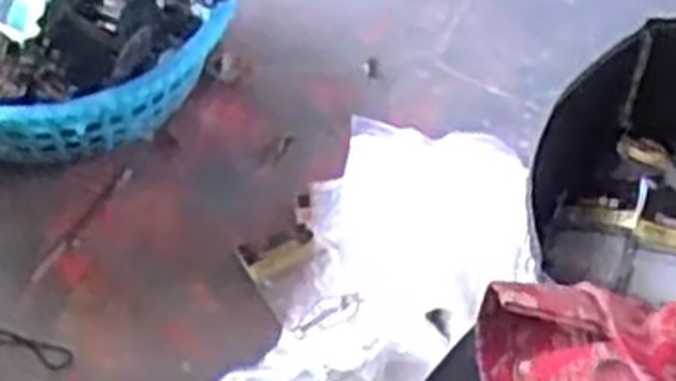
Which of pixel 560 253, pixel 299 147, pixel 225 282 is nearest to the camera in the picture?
pixel 560 253

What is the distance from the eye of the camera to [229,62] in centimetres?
109.6

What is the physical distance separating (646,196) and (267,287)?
1.006 feet

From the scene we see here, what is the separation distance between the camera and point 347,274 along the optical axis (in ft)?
2.94

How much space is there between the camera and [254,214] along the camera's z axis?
98.9 cm

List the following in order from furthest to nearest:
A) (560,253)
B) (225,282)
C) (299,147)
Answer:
1. (299,147)
2. (225,282)
3. (560,253)

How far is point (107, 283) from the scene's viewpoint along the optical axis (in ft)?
3.09

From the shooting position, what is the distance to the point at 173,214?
0.99m

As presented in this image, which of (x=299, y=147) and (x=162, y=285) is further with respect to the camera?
(x=299, y=147)

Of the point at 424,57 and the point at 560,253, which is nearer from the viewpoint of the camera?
the point at 560,253

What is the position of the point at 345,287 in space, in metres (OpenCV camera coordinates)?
(0.006, 0.075, 0.889)

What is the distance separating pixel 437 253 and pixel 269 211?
0.563 feet

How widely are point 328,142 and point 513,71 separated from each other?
0.20 metres

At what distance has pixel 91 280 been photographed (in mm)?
944

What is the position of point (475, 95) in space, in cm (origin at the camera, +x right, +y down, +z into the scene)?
(12.8, -8.9, 107.2)

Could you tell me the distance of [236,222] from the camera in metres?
0.99

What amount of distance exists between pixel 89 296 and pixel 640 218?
17.07 inches

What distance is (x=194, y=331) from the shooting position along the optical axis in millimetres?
902

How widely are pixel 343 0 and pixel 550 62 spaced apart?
0.22 m

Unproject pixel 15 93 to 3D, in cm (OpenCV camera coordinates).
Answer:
(-24.0, -7.1, 91.5)

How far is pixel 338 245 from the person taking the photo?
0.93 meters

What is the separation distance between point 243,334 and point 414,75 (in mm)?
334

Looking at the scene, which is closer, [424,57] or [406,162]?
[406,162]
